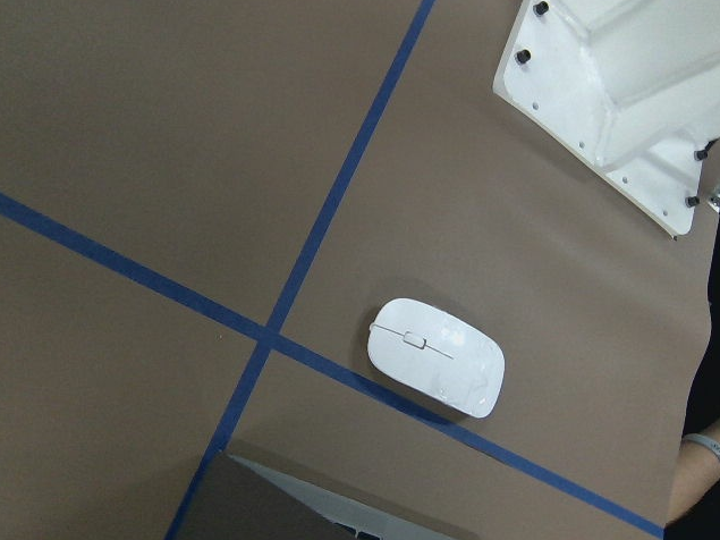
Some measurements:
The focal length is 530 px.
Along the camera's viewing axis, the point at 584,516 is 0.41 m out.
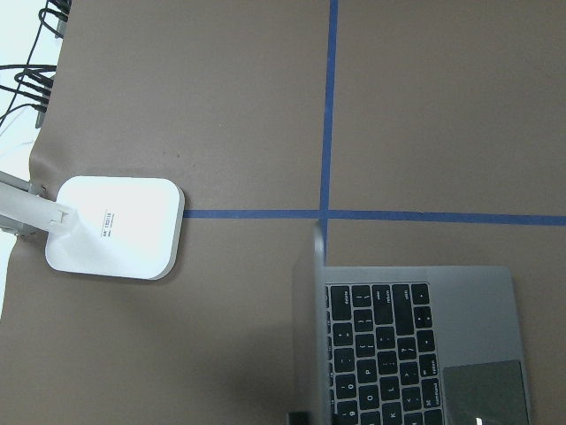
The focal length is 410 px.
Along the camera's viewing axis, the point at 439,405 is 0.35 m out.
